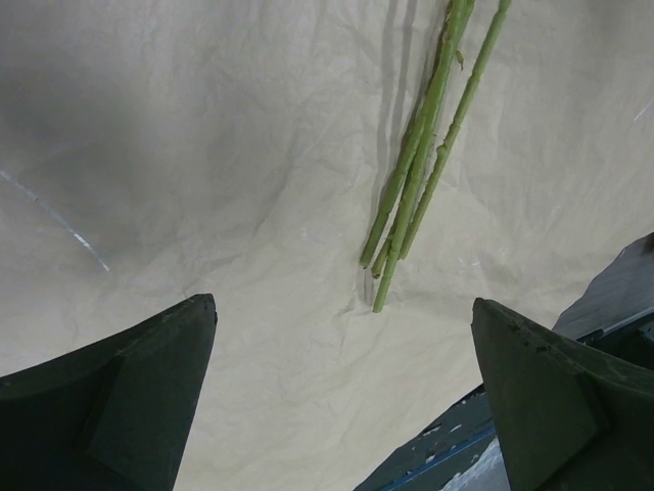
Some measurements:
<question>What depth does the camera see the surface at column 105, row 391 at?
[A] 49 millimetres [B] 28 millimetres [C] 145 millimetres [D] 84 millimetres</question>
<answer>D</answer>
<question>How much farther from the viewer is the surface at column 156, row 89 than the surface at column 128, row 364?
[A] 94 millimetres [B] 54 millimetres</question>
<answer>B</answer>
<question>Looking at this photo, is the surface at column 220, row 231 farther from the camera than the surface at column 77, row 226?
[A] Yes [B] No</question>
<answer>A</answer>
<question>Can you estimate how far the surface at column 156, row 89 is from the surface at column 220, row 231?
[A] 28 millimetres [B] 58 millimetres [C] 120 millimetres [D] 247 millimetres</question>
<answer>B</answer>
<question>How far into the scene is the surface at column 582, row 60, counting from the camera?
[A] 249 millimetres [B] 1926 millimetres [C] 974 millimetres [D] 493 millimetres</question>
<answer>A</answer>
